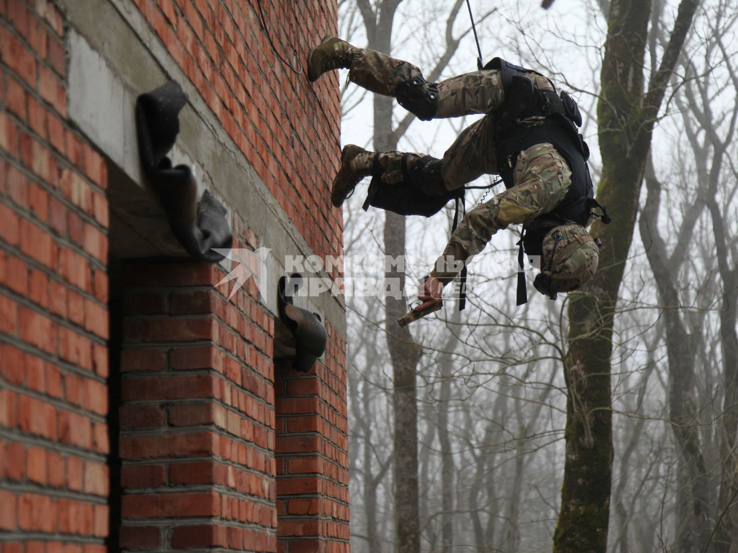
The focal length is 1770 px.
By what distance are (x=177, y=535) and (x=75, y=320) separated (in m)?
1.73

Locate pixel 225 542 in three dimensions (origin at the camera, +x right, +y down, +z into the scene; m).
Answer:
(-0.49, 0.90, 6.02)

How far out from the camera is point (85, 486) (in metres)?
4.20

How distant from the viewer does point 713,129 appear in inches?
1724

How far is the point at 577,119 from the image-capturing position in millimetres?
9208

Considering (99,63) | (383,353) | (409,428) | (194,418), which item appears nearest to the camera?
(99,63)

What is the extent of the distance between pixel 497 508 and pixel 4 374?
58.7m

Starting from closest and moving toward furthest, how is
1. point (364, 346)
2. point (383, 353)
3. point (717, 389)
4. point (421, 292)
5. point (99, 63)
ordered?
1. point (99, 63)
2. point (421, 292)
3. point (717, 389)
4. point (383, 353)
5. point (364, 346)

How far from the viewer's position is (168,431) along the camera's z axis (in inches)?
233

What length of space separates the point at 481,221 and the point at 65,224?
14.6 feet

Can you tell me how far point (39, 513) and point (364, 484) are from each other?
6139 centimetres

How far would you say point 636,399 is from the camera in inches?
2799

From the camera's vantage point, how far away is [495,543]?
65.1 m

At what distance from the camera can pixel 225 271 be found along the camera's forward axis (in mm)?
6502

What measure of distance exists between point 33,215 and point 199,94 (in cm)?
248

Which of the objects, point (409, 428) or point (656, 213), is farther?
point (656, 213)

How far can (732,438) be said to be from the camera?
29.0 metres

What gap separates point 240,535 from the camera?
638cm

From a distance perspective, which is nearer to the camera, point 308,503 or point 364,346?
point 308,503

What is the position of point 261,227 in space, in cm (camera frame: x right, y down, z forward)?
(-47, -21, 772)

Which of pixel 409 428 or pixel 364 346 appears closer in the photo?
pixel 409 428

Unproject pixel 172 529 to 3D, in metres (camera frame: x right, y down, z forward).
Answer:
(-0.64, 0.83, 5.82)

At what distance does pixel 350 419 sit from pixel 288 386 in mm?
52992
